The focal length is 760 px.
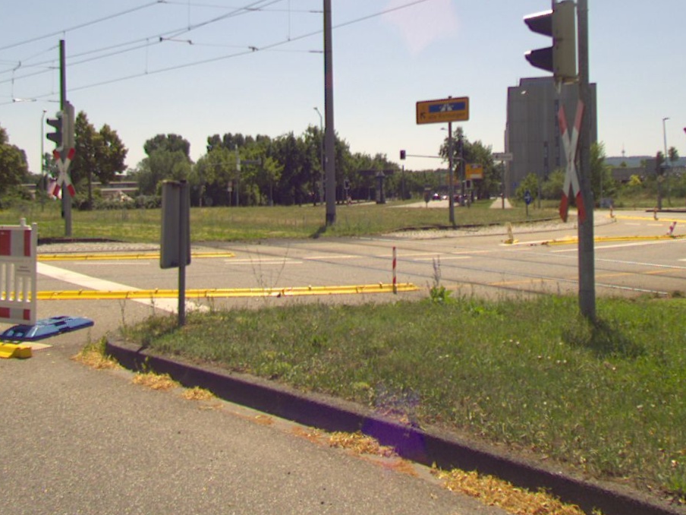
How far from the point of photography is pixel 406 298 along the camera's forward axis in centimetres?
974

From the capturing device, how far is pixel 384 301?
9.53 m

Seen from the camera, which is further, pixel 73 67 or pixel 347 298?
pixel 73 67

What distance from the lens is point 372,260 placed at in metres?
14.5

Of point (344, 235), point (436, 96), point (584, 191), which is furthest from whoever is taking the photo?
point (584, 191)

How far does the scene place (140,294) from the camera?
945 centimetres

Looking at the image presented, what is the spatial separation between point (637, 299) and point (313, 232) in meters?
14.2

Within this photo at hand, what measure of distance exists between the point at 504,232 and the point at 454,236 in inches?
103

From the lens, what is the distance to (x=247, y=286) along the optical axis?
10.7m

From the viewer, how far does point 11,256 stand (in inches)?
297

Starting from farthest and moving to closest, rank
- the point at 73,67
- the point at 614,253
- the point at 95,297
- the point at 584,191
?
1. the point at 584,191
2. the point at 73,67
3. the point at 614,253
4. the point at 95,297

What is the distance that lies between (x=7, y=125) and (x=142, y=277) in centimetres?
6959

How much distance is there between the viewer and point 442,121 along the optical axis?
24.6m

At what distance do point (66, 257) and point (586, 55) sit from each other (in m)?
5.38

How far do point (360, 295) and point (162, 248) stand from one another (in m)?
8.20

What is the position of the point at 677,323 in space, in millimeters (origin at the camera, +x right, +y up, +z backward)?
(3254, -619, -7589)

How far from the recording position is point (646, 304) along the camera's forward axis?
8.24 metres

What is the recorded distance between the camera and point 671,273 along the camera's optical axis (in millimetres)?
12702

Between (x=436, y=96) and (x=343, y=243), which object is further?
(x=436, y=96)

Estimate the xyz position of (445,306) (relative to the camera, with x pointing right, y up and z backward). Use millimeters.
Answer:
(1224, -558, -9215)

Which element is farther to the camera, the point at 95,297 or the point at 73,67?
the point at 73,67

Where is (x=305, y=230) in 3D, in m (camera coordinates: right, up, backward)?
(-1.16, 0.83, -23.38)

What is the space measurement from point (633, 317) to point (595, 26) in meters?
2.83
